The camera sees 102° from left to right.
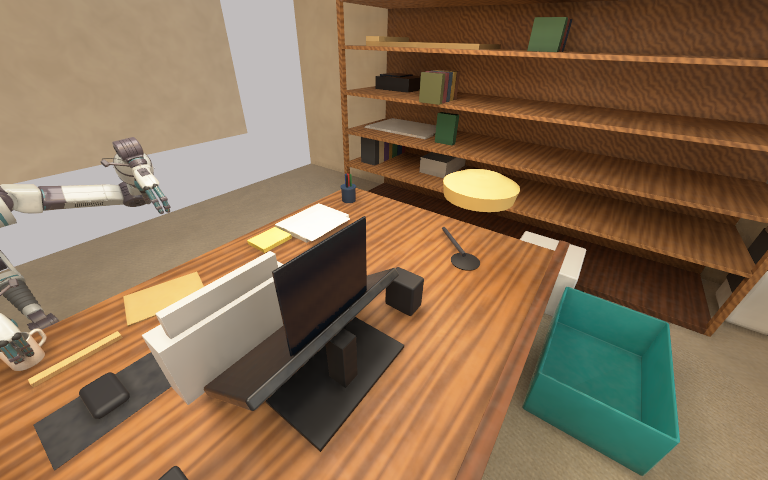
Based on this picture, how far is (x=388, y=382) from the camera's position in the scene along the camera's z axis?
100.8 centimetres

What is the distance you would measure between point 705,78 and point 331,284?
299.3 cm

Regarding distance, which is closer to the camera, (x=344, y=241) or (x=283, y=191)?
(x=344, y=241)

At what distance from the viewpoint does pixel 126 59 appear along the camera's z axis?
180.32 inches

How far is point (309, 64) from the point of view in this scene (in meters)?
4.15

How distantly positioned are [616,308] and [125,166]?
2748mm

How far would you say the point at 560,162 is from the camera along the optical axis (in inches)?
98.43

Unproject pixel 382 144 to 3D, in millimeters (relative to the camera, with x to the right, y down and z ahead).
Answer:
(-16, -1031, 3372)

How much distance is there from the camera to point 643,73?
233.6 cm

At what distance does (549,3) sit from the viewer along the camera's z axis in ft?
8.12

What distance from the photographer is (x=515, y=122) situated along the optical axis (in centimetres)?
298.2

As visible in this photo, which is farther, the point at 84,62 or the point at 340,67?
the point at 84,62

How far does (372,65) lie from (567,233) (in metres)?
2.83

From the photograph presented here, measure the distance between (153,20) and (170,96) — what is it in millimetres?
1041

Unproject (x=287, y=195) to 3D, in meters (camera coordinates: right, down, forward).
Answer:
(-1.218, -0.562, 3.943)

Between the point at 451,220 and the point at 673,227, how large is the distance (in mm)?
1814

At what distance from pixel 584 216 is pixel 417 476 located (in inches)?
94.20

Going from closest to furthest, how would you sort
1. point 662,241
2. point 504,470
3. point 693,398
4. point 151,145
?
point 504,470, point 693,398, point 662,241, point 151,145

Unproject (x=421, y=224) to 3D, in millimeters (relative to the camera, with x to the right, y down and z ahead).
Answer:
(226, -94, 1885)

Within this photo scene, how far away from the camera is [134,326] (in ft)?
3.87

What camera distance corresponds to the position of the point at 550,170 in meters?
2.34

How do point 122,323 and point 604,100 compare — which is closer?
point 122,323

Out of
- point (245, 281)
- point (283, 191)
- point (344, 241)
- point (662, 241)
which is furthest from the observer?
point (283, 191)
